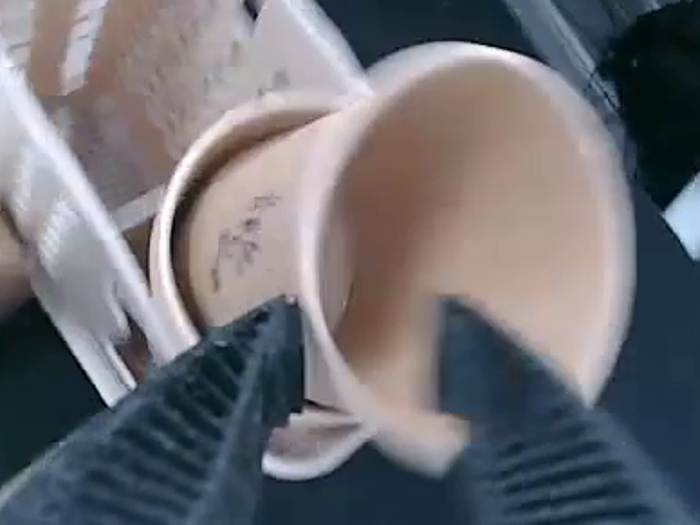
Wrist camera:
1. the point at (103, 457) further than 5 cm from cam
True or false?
true
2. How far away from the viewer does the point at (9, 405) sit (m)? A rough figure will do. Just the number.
0.31
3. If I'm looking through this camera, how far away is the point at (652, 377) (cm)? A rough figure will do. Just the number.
42
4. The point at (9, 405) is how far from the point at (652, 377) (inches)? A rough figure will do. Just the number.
12
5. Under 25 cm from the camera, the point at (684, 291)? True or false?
false
